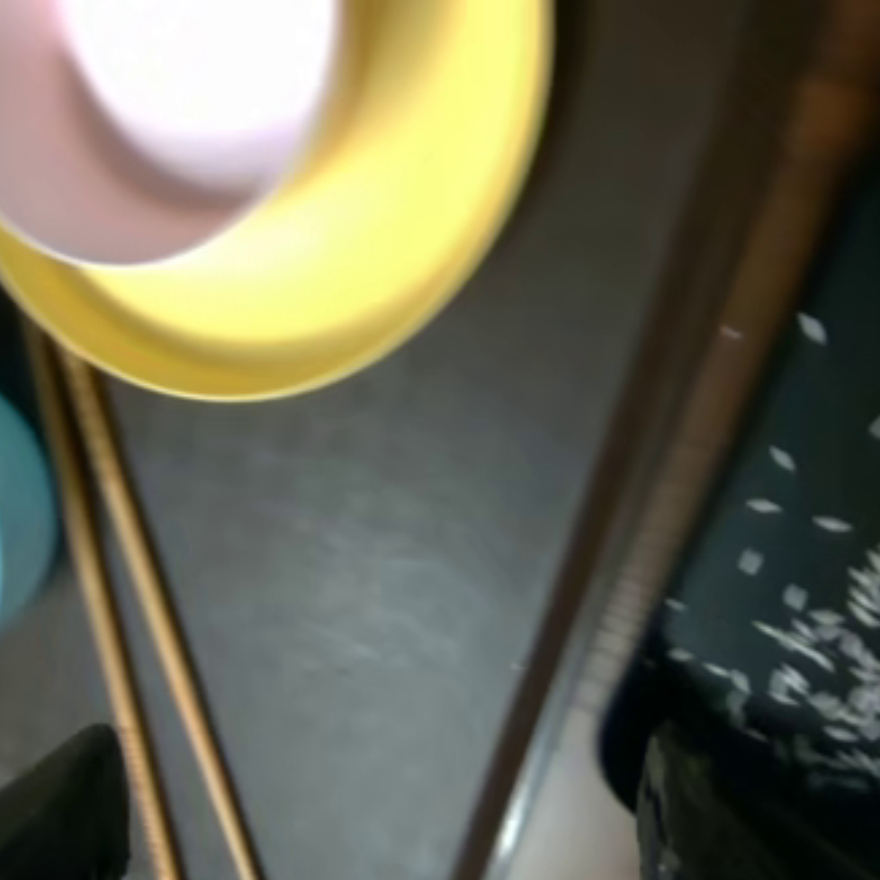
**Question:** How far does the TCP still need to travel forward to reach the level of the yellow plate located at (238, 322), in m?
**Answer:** roughly 0.193 metres

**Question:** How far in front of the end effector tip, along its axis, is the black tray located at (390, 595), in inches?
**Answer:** roughly 6.6 inches

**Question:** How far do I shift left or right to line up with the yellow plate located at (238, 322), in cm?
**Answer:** left: 4.2 centimetres

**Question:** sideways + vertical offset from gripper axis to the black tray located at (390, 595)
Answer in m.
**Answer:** right: 0.004 metres, down: 0.078 metres

